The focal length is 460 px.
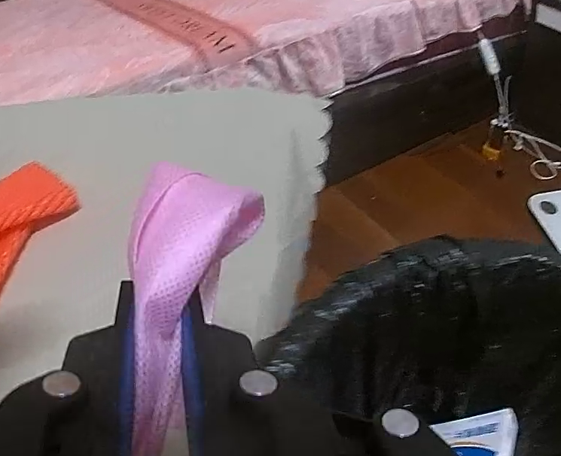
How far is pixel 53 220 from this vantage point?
370 millimetres

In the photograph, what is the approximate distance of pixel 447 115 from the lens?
1.33 metres

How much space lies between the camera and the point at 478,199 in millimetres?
1165

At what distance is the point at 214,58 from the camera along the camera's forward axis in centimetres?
85.4

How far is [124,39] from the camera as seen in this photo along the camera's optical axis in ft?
2.94

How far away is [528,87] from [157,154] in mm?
1369

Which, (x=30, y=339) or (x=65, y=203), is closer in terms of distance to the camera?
(x=30, y=339)

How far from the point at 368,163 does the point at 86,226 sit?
3.239 ft

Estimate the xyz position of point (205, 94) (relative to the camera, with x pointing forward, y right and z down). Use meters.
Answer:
(0.527, -0.085, -0.158)

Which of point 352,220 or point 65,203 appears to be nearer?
point 65,203

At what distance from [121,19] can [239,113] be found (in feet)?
2.34

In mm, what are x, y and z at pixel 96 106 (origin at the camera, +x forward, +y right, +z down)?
(517, -222, -149)

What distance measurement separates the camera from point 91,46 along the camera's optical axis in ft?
2.86

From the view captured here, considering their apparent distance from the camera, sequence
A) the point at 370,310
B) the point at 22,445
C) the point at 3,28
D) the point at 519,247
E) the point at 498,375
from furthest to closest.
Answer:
the point at 3,28 → the point at 498,375 → the point at 519,247 → the point at 370,310 → the point at 22,445

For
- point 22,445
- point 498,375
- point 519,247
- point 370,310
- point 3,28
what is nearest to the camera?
point 22,445

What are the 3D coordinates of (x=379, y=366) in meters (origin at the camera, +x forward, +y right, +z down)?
(0.302, 0.071, 0.093)

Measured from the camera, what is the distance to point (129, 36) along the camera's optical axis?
0.90 meters

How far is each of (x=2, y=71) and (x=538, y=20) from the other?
1517mm

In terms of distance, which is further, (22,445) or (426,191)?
(426,191)

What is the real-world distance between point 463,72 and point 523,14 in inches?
17.42

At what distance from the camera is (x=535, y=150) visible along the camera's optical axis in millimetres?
1321

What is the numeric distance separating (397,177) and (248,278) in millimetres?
988

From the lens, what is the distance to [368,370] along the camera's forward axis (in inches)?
11.65
